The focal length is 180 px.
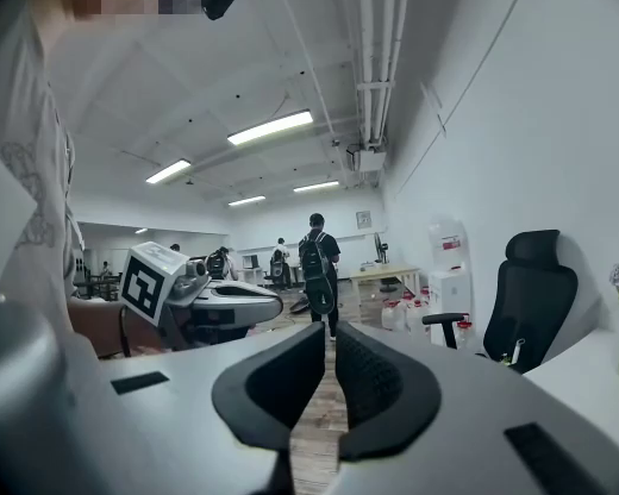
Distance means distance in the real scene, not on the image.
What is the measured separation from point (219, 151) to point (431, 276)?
4.662 m

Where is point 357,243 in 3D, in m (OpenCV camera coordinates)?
(1.386, -0.116, 5.037)

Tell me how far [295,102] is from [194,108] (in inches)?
67.80

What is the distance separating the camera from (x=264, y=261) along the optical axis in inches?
218.08

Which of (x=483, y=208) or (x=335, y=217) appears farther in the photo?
(x=335, y=217)

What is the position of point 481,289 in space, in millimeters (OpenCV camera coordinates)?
(1343, 358, 1034)

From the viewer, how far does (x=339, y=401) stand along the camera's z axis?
3.965 ft

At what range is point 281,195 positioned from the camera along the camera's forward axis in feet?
17.697

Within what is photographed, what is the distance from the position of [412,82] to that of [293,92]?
5.751 ft

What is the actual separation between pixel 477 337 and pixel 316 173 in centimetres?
498.7

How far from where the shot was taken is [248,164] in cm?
428.2

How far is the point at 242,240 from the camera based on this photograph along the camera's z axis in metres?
5.775

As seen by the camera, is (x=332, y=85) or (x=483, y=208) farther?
(x=332, y=85)

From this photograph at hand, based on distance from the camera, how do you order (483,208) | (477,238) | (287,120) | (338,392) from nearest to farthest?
(483,208) < (477,238) < (338,392) < (287,120)

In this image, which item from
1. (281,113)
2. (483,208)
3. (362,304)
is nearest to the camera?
(483,208)

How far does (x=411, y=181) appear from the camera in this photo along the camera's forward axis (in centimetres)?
242.5

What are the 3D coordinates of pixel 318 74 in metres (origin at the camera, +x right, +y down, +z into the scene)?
(0.056, -2.460, 1.931)

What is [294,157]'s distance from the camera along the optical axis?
13.679 ft

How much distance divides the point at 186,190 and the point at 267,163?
112.19 inches

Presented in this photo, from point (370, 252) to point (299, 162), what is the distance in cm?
318.3

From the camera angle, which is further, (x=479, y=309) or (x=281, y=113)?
(x=281, y=113)

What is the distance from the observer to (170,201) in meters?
4.592

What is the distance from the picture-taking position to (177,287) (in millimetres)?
179
